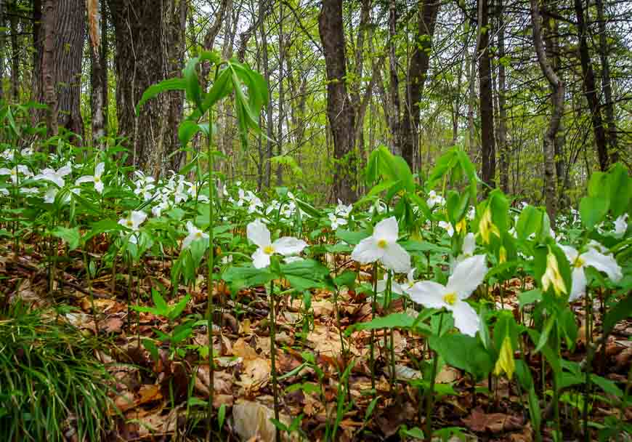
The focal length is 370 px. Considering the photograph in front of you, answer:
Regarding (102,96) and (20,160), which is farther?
(102,96)

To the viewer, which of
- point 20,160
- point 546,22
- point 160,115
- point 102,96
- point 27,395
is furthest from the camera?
point 546,22

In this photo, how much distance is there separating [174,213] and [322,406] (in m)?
1.07

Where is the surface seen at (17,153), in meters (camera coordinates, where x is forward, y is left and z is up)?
(2.11, 1.69, 0.38)

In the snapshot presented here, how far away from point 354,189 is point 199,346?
13.7ft

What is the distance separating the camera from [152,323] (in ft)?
6.08

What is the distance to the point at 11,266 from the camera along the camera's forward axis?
202 cm

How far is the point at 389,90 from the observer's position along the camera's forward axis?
24.3 feet

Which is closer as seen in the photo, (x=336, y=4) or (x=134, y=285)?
(x=134, y=285)

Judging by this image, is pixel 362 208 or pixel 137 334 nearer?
pixel 137 334

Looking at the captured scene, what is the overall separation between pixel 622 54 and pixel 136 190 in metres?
7.00

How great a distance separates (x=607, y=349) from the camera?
1573 mm

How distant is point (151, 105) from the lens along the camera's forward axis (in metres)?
4.09

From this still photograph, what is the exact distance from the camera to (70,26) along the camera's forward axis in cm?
477

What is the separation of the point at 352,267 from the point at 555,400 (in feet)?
6.72

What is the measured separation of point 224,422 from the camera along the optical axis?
4.02ft

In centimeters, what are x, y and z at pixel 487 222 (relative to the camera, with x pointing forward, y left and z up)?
(95, -44, 0)

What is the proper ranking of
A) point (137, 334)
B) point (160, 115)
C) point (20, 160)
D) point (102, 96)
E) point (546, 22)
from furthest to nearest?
point (546, 22) → point (102, 96) → point (160, 115) → point (20, 160) → point (137, 334)

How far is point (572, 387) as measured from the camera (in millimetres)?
1296

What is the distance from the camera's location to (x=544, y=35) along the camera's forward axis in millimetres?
6316

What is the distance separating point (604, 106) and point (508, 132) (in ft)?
34.4

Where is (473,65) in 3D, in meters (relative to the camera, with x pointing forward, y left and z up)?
(4.13, -1.74, 1.72)

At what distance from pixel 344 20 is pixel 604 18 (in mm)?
5084
